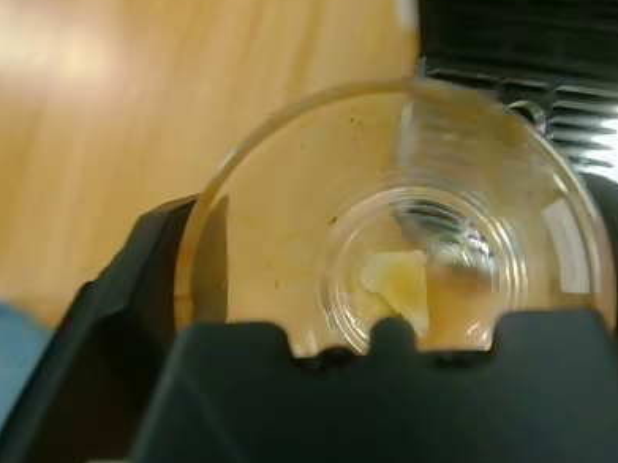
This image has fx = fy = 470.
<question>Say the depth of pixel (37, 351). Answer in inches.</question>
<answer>8.9 inches.</answer>
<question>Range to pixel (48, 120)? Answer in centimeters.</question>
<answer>24.2 centimeters.</answer>
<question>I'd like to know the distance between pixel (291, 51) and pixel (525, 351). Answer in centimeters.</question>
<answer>19.3 centimeters.</answer>
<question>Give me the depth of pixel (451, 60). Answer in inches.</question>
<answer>6.5 inches.</answer>
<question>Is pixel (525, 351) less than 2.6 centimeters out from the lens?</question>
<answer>No.</answer>
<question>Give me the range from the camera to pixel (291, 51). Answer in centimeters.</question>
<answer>21.5 centimeters.</answer>
